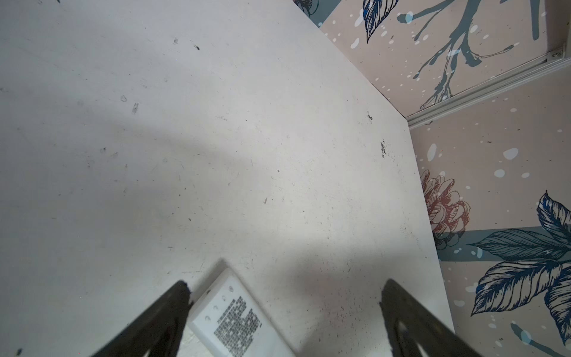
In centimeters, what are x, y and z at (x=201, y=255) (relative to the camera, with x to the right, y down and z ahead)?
(-7.8, 7.2, 18.8)

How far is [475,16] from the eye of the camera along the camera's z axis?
50.1 centimetres

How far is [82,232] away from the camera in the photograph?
0.141 metres

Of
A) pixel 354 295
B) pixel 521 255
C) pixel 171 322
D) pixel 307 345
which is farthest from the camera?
pixel 521 255

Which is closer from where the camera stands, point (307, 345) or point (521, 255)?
point (307, 345)

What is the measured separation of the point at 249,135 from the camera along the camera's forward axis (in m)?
0.261

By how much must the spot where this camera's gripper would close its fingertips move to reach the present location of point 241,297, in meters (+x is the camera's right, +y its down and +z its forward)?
(-0.039, 0.054, 0.090)

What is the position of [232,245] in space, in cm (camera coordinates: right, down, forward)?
(-5.4, 6.9, 21.0)

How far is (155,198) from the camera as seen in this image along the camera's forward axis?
0.175m

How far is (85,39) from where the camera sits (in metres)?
0.171

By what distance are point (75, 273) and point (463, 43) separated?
87.4 cm

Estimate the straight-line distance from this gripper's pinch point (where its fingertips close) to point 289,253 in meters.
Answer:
0.167

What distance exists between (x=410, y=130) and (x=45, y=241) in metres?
1.012

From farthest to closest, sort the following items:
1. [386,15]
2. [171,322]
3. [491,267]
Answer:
[491,267]
[386,15]
[171,322]

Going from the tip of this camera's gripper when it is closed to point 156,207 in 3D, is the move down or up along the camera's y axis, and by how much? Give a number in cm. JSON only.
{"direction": "up", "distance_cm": 2.4}

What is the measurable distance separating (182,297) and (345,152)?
38.1 centimetres

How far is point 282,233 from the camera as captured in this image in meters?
0.256

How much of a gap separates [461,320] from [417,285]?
11.69 inches

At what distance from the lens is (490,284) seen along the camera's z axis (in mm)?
577

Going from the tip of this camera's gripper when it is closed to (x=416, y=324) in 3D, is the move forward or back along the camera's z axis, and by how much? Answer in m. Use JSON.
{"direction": "back", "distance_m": 0.022}

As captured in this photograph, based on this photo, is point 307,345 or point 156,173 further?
point 307,345

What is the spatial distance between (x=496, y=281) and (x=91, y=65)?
94.0 centimetres

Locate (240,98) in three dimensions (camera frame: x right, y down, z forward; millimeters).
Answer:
(-58, -95, 267)

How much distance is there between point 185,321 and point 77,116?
16.8cm

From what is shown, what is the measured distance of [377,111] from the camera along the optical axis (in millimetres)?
603

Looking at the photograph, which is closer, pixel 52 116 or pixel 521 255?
pixel 52 116

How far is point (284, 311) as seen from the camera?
230 millimetres
